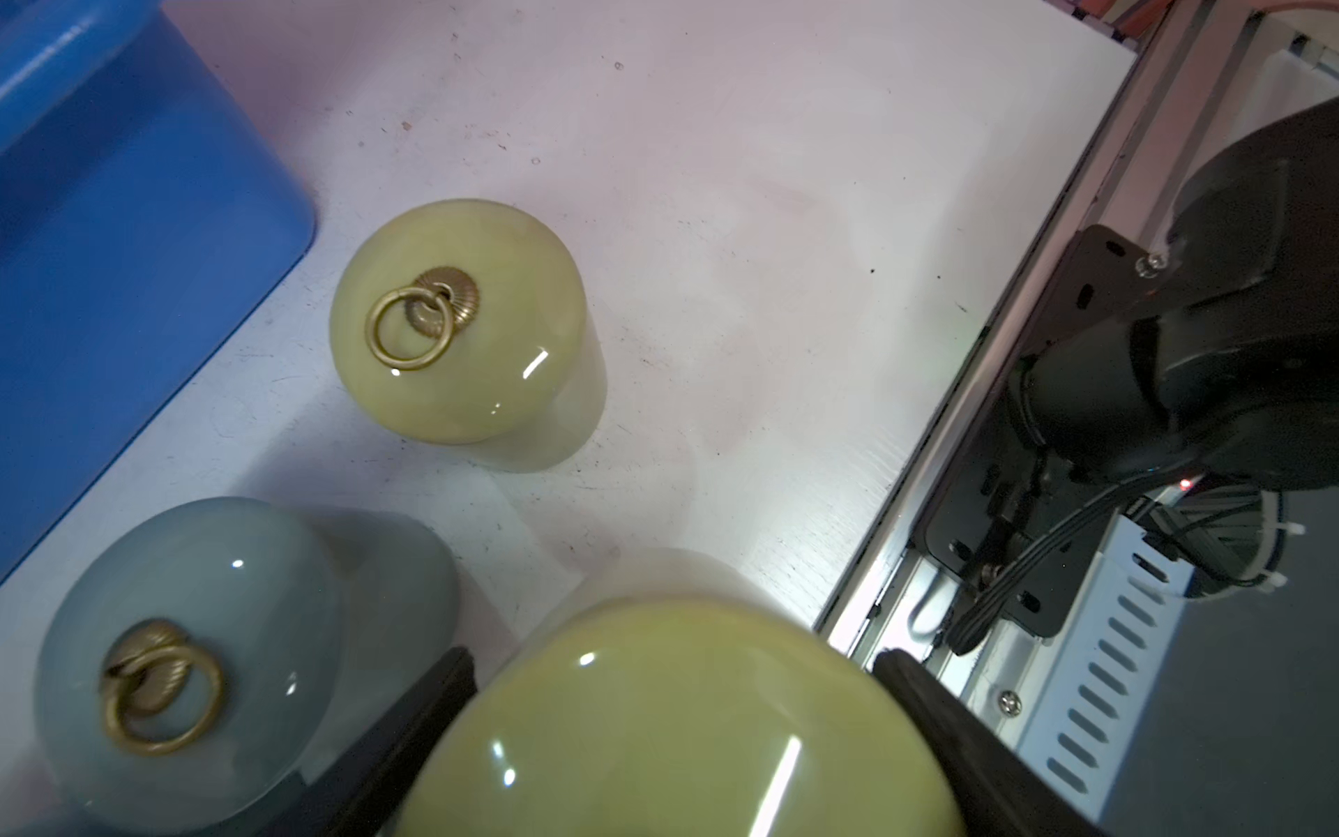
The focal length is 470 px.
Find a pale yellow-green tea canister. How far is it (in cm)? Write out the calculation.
Location: (462, 335)
Edges: (436, 443), (519, 210)
Size in the image = sqrt((519 - 436)**2 + (443 - 210)**2) = 247 px
Physical size ~ 7.5 cm
Depth = focal length * physical size / size in the image = 470 * 7.5 / 247 = 14.3 cm
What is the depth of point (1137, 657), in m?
0.211
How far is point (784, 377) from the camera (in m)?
0.238
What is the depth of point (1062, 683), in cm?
20.8
